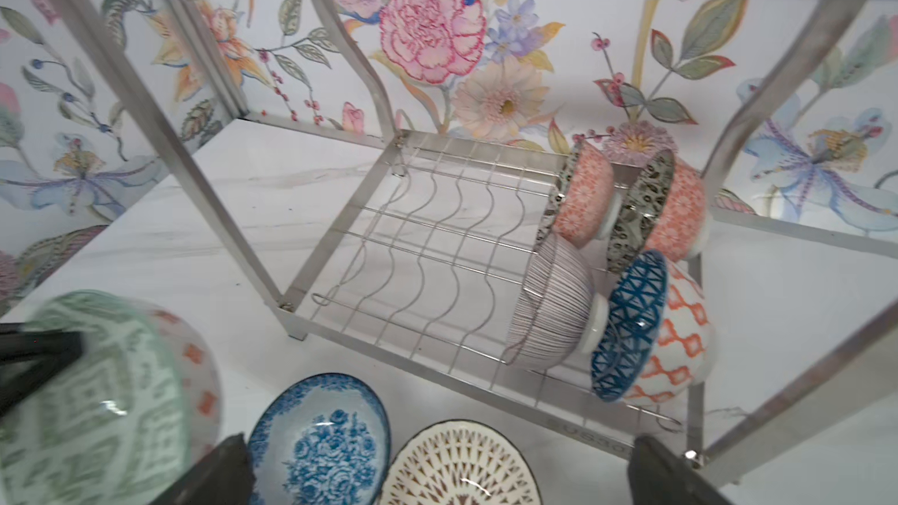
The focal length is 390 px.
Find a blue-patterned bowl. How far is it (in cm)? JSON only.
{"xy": [641, 323], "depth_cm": 27.0}
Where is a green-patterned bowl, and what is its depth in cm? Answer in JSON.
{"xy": [97, 444], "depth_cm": 21.2}
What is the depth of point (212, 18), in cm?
66.5
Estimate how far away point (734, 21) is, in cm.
38.0
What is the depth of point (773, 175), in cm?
45.8
